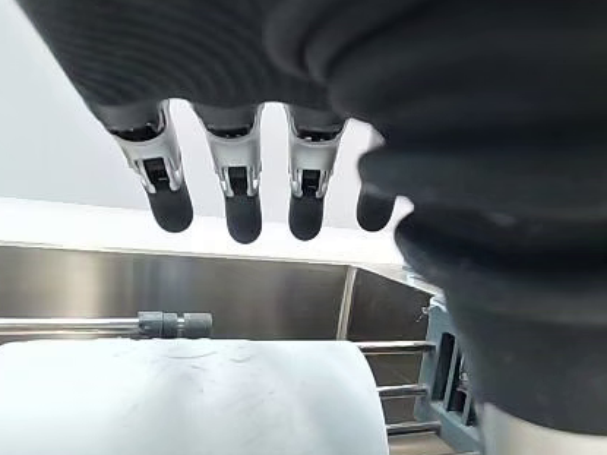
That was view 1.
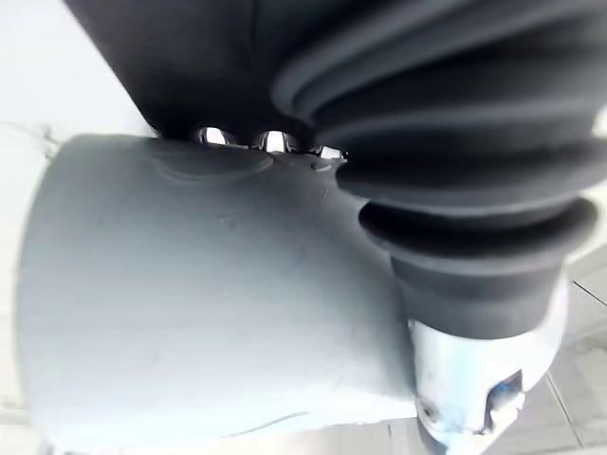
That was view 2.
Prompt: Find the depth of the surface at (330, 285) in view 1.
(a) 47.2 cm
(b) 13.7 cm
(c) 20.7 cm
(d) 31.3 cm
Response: (a) 47.2 cm

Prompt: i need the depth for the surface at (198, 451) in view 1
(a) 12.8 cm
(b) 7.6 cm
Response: (b) 7.6 cm

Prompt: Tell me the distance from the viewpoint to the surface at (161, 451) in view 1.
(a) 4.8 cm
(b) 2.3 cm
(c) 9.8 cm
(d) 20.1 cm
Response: (c) 9.8 cm

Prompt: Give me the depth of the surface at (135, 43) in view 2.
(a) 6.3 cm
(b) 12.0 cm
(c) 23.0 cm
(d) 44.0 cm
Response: (a) 6.3 cm

